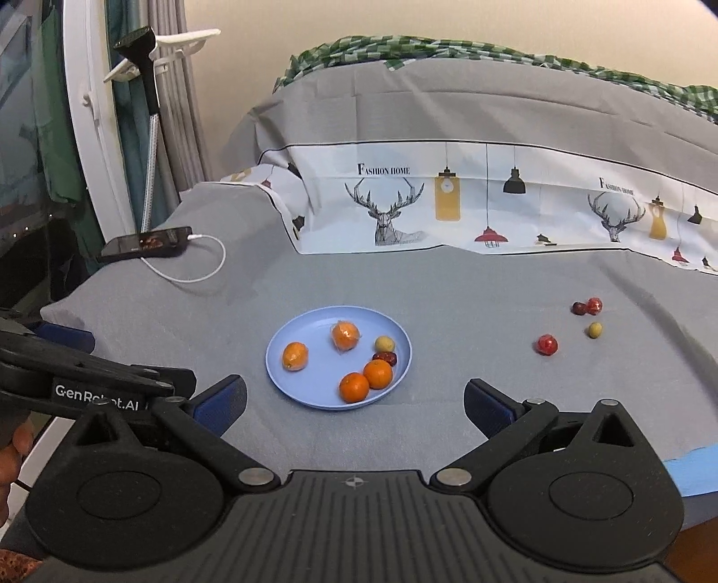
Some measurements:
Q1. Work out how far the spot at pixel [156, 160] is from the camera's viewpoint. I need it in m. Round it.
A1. Roughly 0.82 meters from the viewpoint.

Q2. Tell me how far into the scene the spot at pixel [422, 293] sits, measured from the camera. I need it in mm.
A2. Roughly 577 millimeters.

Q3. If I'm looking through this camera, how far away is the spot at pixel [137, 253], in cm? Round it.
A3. About 41 centimeters from the camera.

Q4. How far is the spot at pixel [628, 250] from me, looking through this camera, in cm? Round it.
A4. Close to 61 centimeters.

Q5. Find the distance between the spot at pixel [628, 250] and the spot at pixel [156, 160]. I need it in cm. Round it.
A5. Estimated: 132 centimeters.

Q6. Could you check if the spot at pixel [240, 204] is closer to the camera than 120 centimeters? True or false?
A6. True

